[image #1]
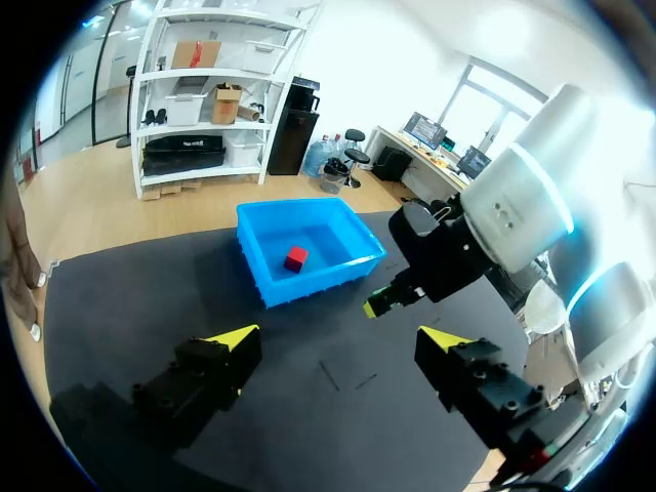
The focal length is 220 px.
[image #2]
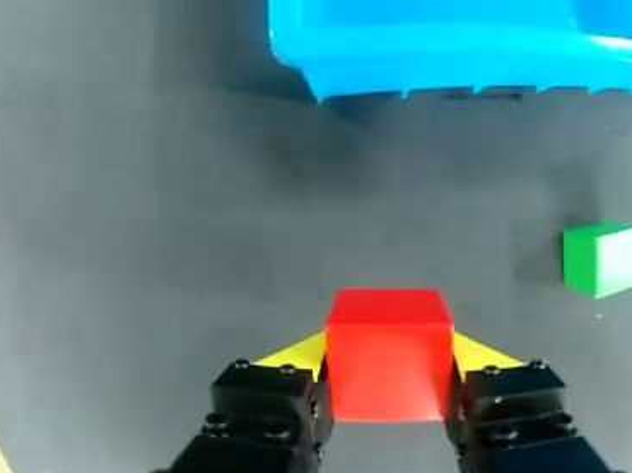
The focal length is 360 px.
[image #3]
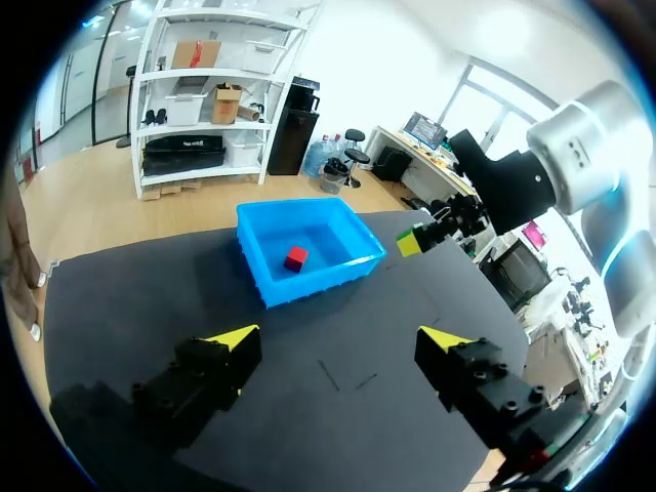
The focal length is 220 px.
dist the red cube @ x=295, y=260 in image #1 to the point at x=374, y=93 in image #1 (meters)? ~2.57 m
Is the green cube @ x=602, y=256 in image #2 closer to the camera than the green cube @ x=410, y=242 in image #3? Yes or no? yes
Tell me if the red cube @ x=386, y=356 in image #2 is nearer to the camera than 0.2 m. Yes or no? yes
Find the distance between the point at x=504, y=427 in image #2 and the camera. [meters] ~0.06 m
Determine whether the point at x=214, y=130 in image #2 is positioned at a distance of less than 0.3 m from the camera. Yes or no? yes
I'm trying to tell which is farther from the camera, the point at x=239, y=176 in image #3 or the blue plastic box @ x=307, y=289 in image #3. the point at x=239, y=176 in image #3
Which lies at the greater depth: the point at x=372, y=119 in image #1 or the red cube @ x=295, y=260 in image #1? the point at x=372, y=119 in image #1
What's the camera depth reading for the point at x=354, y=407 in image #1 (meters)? ~0.24 m
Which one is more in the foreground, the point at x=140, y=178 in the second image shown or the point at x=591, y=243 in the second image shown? the point at x=591, y=243 in the second image shown
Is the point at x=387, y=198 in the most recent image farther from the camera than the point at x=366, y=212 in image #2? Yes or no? yes
